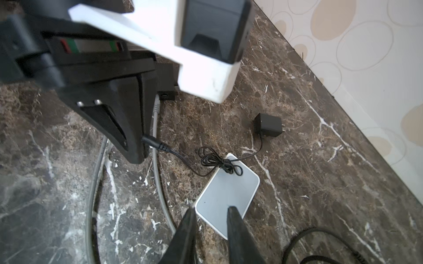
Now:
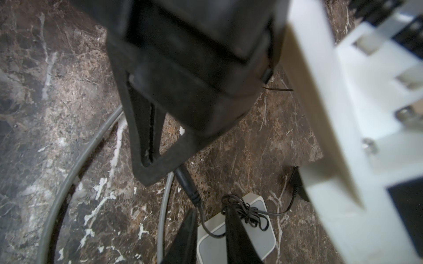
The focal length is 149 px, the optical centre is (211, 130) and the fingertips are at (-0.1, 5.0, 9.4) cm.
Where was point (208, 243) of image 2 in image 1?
[203, 204]
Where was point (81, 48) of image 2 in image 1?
[61, 135]
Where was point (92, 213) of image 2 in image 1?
[114, 229]
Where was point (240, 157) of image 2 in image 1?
[204, 137]
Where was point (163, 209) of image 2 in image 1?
[162, 201]
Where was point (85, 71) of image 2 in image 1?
[69, 146]
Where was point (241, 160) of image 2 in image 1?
[205, 139]
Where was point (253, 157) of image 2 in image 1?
[215, 131]
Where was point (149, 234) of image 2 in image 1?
[161, 223]
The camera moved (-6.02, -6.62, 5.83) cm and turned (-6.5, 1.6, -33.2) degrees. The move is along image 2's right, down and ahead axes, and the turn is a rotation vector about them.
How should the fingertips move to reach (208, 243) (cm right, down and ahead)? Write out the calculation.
Same point in image 1: (203, 204)
Lens distortion: small
Corrected for the turn = (203, 204) rotated by (6.5, -1.6, 33.2) degrees = (166, 168)
Shift in y = 168 - 243 = -75 px
Pixels from centre = 168 - 130 = 38 px
Depth = (focal length * move down - pixels from centre * move ahead) / shift = (149 * (-6.62) - 38 * 5.83) / (-75) = (-986.38 - 221.54) / (-75) = -1207.92 / (-75) = 16.1 cm
Right of the camera ≈ -0.3 cm
Down from the camera ≈ 11.5 cm
From the fingertips = (right, down, depth) - fingertips = (-0.3, 11.5, 16.1) - (-0.1, 5.0, 9.4) = (-0.2, 6.5, 6.7) cm
Is that point where the fingertips would close? no
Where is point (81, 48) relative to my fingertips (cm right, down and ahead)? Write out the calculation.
Same point in image 1: (61, 135)
Lens distortion: small, but non-square pixels can throw off triangulation
Depth by eye ≈ 15.8 cm
Right of the camera ≈ -13.9 cm
Down from the camera ≈ -8.2 cm
From the fingertips = (right, down, depth) - fingertips = (-13.9, -8.2, 15.8) - (-0.1, 5.0, 9.4) = (-13.8, -13.2, 6.4) cm
Is that point where the fingertips would close? no
